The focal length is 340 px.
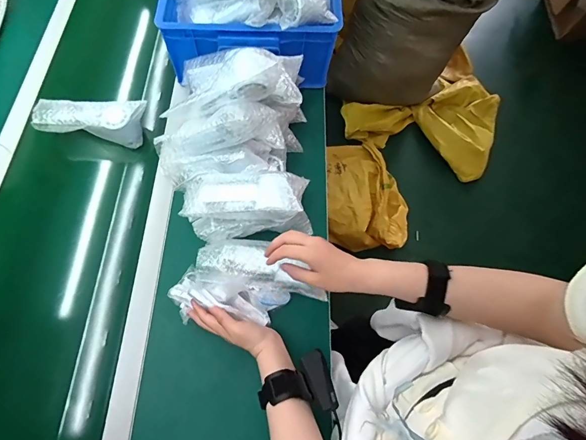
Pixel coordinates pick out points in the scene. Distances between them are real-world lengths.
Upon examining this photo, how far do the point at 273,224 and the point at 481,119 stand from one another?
4.718ft

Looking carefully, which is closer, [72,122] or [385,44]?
[72,122]

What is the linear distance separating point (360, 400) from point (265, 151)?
0.382 meters

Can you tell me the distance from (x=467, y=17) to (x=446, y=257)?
0.912 m

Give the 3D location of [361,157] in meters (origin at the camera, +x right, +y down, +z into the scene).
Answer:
(0.259, -0.246, 1.326)

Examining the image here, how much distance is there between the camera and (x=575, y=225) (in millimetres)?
1553

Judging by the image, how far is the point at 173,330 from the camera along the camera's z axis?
27.40 inches

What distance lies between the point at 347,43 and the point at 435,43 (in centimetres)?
34.9

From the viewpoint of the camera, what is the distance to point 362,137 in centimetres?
154.4

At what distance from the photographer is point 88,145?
0.698 m

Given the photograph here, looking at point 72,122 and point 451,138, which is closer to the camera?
point 72,122

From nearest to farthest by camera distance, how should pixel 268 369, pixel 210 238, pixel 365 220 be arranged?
pixel 268 369 < pixel 210 238 < pixel 365 220

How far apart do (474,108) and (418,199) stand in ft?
1.677

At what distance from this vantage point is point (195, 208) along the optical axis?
22.04 inches

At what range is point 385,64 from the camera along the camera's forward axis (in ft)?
4.666

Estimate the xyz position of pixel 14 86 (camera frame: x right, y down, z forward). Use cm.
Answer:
(-63.5, -30.3, 70.7)

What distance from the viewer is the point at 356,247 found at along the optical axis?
4.246 ft

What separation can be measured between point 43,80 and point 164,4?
34.0 cm

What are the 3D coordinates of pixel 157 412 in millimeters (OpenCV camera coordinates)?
(-237, 330, 602)

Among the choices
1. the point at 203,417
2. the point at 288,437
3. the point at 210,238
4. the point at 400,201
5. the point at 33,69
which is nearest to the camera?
the point at 288,437

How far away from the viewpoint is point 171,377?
648 mm

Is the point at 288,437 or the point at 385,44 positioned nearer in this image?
the point at 288,437

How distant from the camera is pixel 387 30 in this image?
51.06 inches
